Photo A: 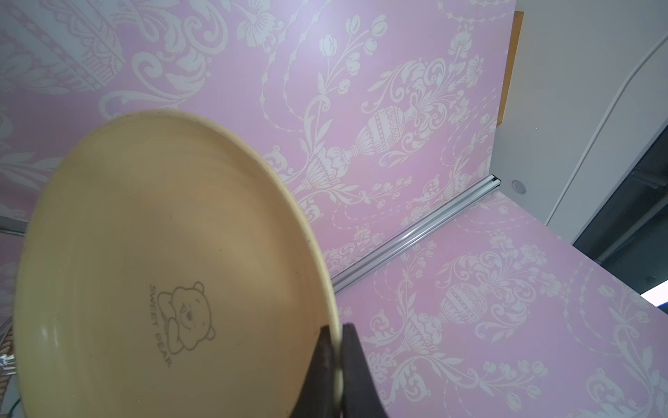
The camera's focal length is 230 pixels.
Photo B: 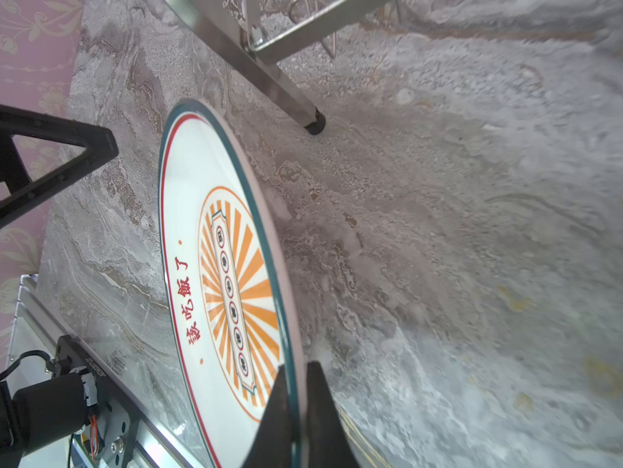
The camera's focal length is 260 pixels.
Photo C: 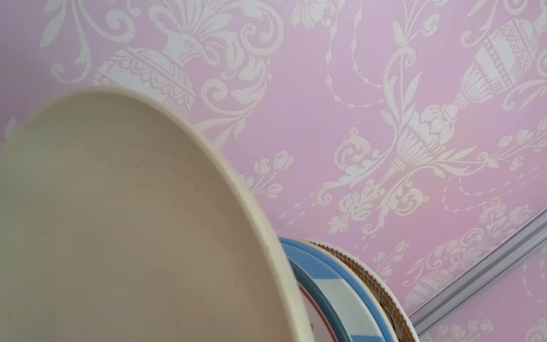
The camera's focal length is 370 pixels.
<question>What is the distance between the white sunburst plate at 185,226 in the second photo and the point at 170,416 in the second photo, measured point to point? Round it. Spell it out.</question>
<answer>twenty centimetres</answer>
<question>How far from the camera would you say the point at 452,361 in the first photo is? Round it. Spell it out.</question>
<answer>forty-nine centimetres</answer>
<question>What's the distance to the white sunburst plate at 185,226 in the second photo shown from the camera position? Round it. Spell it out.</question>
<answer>nineteen centimetres</answer>
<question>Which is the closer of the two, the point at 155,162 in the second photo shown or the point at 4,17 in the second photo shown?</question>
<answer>the point at 155,162 in the second photo shown</answer>
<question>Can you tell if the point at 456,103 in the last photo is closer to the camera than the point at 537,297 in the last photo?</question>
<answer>yep</answer>
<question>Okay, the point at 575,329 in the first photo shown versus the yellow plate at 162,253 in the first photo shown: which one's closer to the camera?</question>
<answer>the yellow plate at 162,253 in the first photo shown</answer>
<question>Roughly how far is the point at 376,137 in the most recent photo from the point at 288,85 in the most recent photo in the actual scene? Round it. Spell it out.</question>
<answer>thirteen centimetres</answer>
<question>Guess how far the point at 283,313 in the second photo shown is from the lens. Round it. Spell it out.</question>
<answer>seven centimetres</answer>
